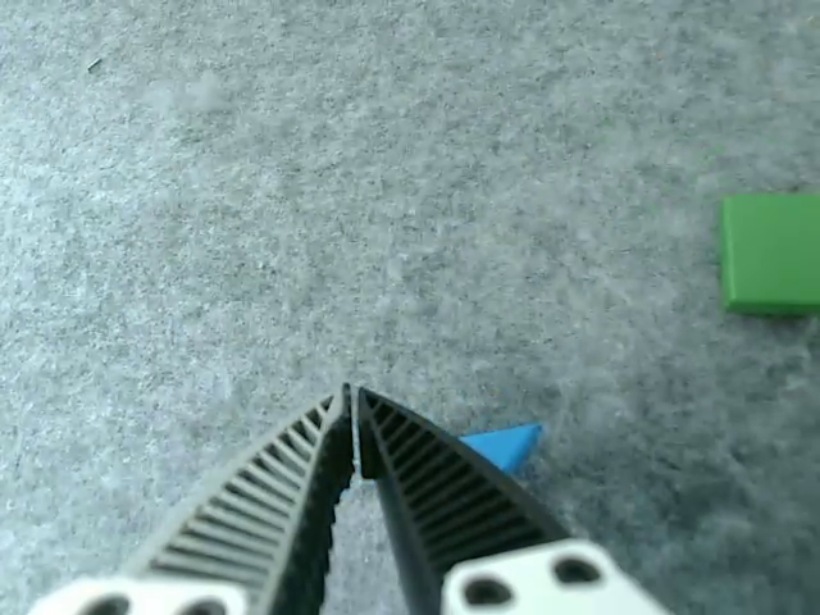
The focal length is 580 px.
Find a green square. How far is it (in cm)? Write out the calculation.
Pixel: (770, 229)
Opposite edges: (770, 195), (770, 314)
Span in pixels = 314 - 195 = 119 px
Physical span: about 3.5 cm
Distance = focal length * physical span / span in pixels = 580 * 3.5 / 119 = 17.1 cm
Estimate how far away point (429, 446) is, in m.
0.10
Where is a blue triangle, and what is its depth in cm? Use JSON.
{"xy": [505, 447], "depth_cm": 16.3}
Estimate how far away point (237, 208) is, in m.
0.23
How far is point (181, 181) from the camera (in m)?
0.24
